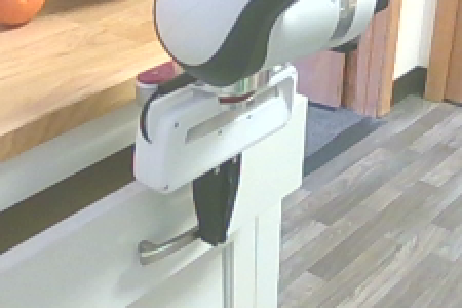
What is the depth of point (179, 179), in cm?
69.4
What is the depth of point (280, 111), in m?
0.79
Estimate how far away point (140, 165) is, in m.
0.68
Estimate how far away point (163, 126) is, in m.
0.66
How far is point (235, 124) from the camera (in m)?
0.73
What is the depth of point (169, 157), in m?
0.67
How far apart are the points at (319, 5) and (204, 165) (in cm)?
20.6
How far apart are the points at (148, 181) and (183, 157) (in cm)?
3.7
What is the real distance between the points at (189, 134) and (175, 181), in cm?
4.2
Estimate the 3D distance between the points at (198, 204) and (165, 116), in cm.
14.3
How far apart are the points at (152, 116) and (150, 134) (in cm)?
1.6
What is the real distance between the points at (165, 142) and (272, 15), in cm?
18.8
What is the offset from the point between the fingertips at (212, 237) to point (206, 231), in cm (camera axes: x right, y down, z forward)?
-0.6, -0.7, -1.3
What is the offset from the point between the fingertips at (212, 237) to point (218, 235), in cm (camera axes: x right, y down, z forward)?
0.6, -0.4, -1.5
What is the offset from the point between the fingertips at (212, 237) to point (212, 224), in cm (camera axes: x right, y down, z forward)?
-0.1, -1.4, -2.5
